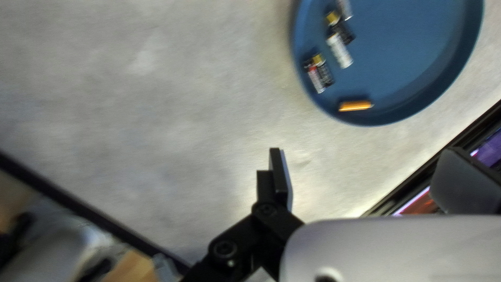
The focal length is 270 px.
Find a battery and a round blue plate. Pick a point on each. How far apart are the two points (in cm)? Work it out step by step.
Battery: at (334, 42), depth ~ 37.6 cm
Round blue plate: at (411, 47), depth ~ 39.1 cm
Difference in the image plane ~ 11.3 cm
Depth difference = 39.1 - 37.6 = 1.5 cm
Distance = sqrt(difference in the image plane**2 + depth difference**2) = sqrt(11.3**2 + 1.5**2) = 11.4 cm
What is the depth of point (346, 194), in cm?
48.2
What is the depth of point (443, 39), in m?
0.387
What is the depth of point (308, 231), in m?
0.078
